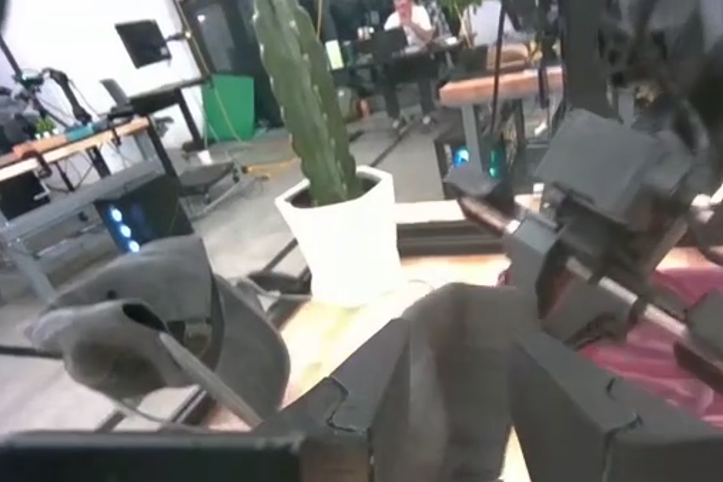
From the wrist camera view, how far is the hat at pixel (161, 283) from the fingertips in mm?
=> Roughly 382 mm
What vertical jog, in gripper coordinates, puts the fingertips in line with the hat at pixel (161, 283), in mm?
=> Down 103 mm
